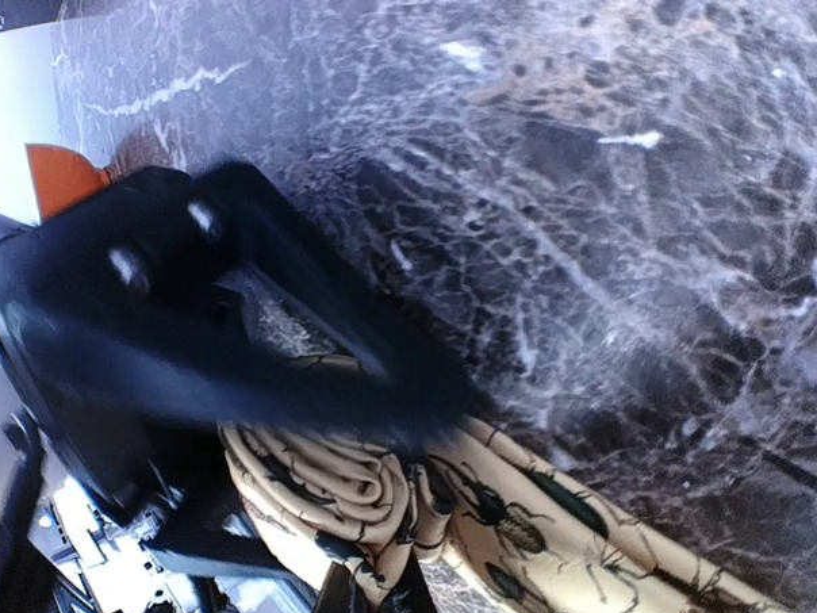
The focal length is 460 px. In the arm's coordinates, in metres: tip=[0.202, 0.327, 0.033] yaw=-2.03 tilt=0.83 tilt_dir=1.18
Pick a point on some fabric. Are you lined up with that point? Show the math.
Fabric: pixel (578, 569)
Spot straight below the gripper: (445, 503)
Offset right in the image ≈ 0.039 m
Offset up in the image ≈ 0.017 m (measured parallel to the ground, though from here the point appears below the landing spot)
Image right, in the arm's axes = (cos(yaw), sin(yaw)) = (cos(-2.03), sin(-2.03)) = (-0.443, -0.896)
Image up, in the arm's axes = (-sin(yaw), cos(yaw)) = (0.896, -0.443)
Move = offset right * image right + offset up * image up = 0.039 * (-0.443, -0.896) + 0.017 * (0.896, -0.443) = (-0.002, -0.042) m
Goal = tip + move = (0.202, 0.327) + (-0.002, -0.042) = (0.200, 0.285) m
Distance to move = sqrt((-0.002)^2 + (-0.042)^2) = 0.042 m
Lined up (within 0.02 m)? 0.042 >= 0.02, so no
